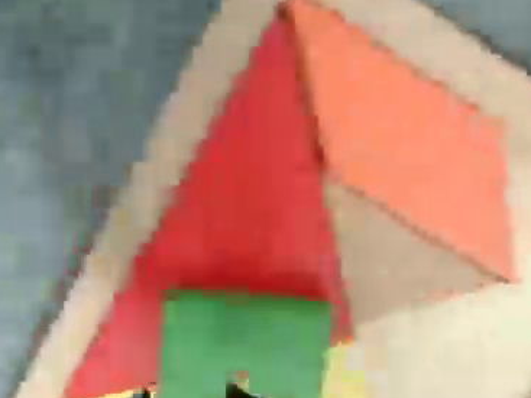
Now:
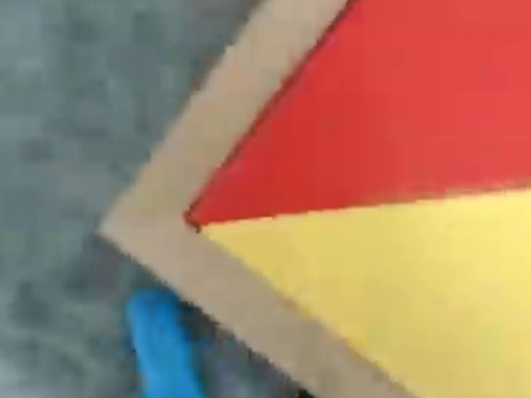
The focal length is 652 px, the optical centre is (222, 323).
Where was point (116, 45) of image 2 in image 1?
[23, 261]
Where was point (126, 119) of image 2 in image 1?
[35, 305]
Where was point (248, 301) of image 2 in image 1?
out of view
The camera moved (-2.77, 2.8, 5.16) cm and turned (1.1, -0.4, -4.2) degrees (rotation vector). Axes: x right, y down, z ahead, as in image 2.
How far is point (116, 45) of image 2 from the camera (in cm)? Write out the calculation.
In image 1: (23, 261)
Lens distortion: small
With the camera's turn undone = (23, 261) rotated by (-1.1, 0.4, 4.2) degrees = (33, 260)
Parallax in y = 260 - 45 = 215 px
Pixels from centre = 260 - 323 = -63 px
Depth = (focal length × move down - pixels from centre × move ahead) / parallax = (652 × 2.8 - (-63) × 5.16) / 215 = (1825.6 - (-325.08)) / 215 = 2150.68 / 215 = 10.0 cm
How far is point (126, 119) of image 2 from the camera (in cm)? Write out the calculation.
In image 1: (35, 305)
Lens distortion: small
With the camera's turn undone = (35, 305) rotated by (-1.1, 0.4, 4.2) degrees = (41, 304)
Parallax in y = 304 - 119 = 185 px
Pixels from centre = 304 - 323 = -19 px
Depth = (focal length × move down - pixels from centre × move ahead) / parallax = (652 × 2.8 - (-19) × 5.16) / 185 = (1825.6 - (-98.04)) / 185 = 1923.64 / 185 = 10.4 cm
